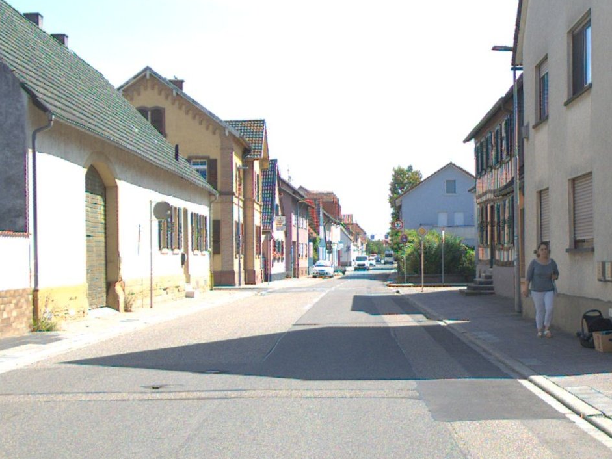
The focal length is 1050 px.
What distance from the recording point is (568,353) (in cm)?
1551

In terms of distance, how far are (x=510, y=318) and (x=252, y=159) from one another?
43034 mm

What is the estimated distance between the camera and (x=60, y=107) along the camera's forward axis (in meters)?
24.3

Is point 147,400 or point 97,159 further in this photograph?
point 97,159

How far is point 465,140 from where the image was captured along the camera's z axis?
45985 mm

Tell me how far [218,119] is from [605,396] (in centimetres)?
4996

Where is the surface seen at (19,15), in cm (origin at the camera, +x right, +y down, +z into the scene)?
(-984, -705, 3781)

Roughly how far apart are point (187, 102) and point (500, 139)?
26888 millimetres

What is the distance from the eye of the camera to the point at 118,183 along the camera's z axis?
100ft

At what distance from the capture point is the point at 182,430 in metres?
9.60

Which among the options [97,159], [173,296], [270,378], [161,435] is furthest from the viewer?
[173,296]

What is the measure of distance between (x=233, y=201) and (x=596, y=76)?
43808 millimetres

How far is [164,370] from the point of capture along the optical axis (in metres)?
15.0

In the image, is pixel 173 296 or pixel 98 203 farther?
pixel 173 296

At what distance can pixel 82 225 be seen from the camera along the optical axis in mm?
26439

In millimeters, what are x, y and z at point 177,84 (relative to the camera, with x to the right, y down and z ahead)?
(-7890, -8583, 66729)

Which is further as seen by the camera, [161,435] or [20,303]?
[20,303]

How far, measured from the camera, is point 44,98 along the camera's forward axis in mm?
23351

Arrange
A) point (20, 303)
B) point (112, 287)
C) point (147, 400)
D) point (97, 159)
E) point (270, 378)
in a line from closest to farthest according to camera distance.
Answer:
point (147, 400)
point (270, 378)
point (20, 303)
point (97, 159)
point (112, 287)

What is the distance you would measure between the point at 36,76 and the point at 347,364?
13.7 m

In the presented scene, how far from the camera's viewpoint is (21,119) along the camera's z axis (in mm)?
22326

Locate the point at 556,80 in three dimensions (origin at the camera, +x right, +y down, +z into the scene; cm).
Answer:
(499, -283, 2065)

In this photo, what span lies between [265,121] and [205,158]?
1032 cm
